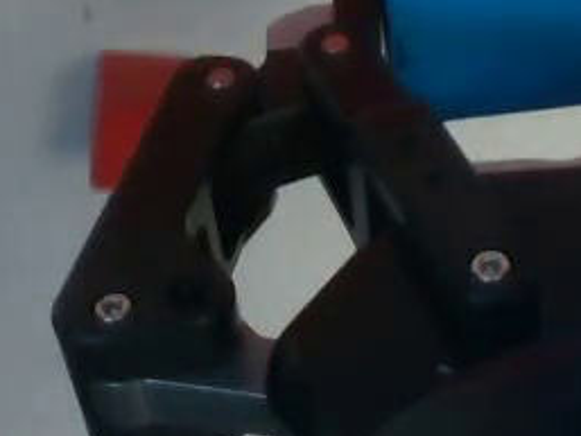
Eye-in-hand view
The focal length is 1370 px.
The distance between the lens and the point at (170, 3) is 0.393 m.
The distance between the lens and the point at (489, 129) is 0.433 m.
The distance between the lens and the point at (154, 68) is 0.396 m.
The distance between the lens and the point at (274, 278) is 0.461 m.
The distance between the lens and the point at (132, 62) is 0.397 m.
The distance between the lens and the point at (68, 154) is 0.421 m.
